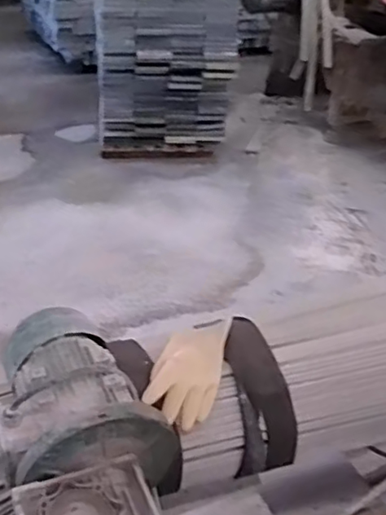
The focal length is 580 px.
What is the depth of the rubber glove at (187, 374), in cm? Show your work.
Edge pixels: (226, 317), (182, 433)
Real size ≈ 20.9 cm
Size in pixels = sqrt((226 - 182)^2 + (433 - 317)^2) = 124 px
Distance = focal length * real size / size in pixels = 580 * 20.9 / 124 = 97.8 cm
